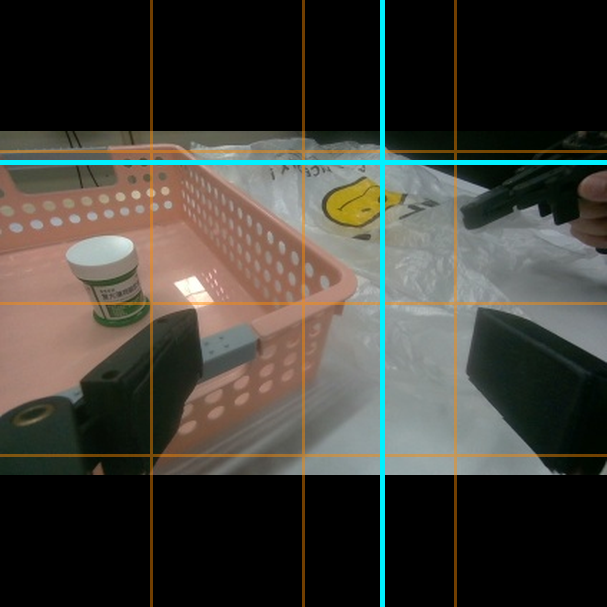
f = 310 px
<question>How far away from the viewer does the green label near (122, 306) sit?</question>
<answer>0.222 m.</answer>
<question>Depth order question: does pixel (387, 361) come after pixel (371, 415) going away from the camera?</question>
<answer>Yes.</answer>
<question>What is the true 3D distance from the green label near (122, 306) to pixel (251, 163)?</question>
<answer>0.231 m.</answer>
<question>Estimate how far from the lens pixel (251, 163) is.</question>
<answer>0.365 m.</answer>
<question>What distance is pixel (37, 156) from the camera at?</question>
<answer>0.269 m.</answer>
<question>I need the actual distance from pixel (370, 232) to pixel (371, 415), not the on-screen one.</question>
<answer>0.234 m.</answer>
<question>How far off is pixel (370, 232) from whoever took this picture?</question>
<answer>0.368 m.</answer>
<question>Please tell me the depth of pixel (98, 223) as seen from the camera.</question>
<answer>0.318 m.</answer>
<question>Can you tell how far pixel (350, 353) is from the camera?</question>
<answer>0.232 m.</answer>
